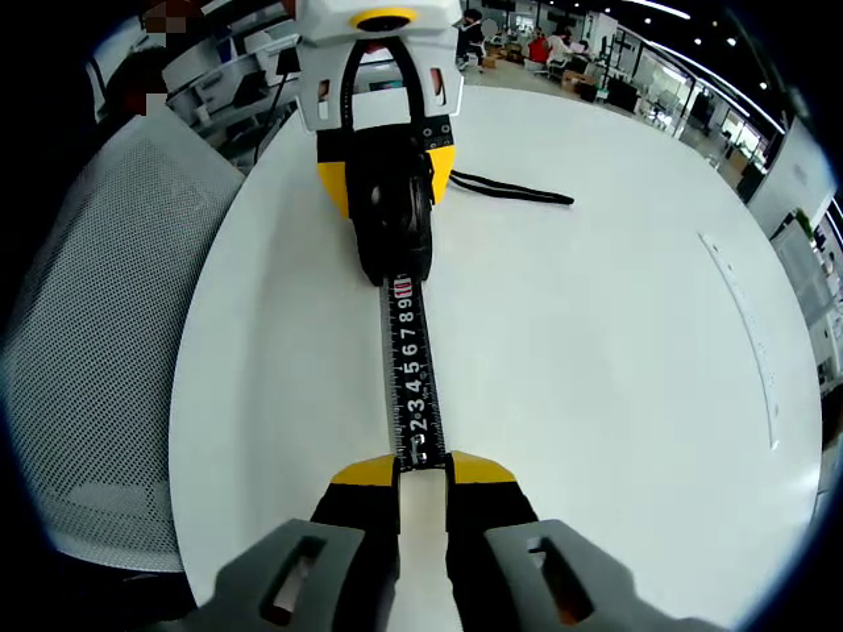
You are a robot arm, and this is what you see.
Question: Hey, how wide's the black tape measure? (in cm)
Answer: 2.3 centimeters.

